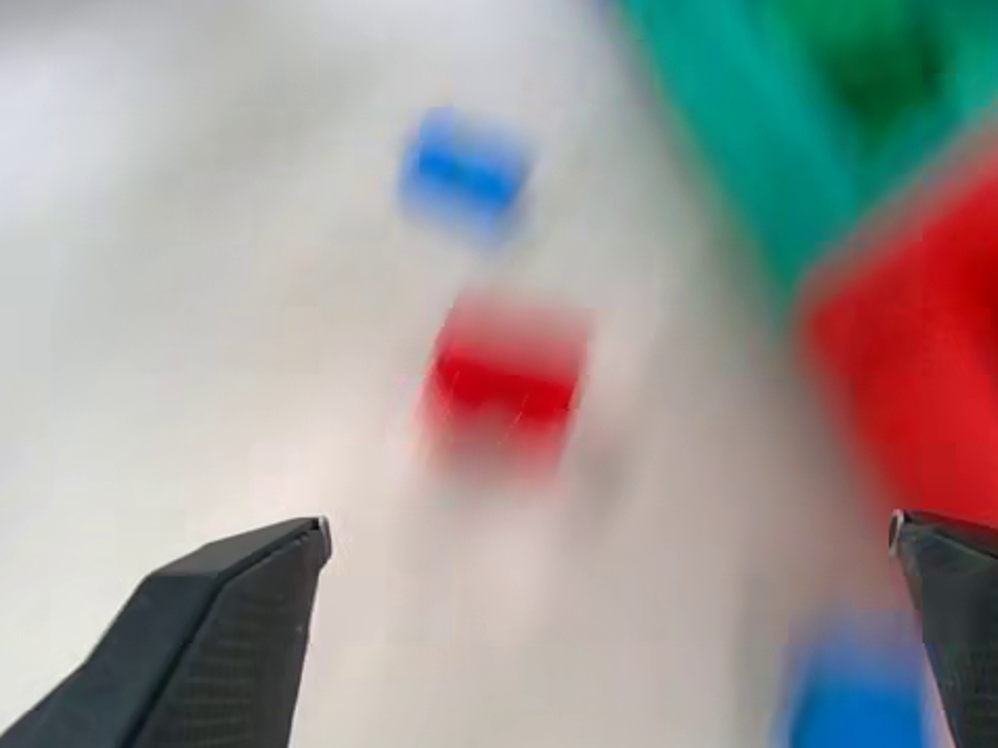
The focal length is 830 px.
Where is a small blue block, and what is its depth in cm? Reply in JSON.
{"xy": [464, 172], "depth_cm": 23.8}
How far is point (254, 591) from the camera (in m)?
0.080
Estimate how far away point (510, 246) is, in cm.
23.4
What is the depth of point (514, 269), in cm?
23.0
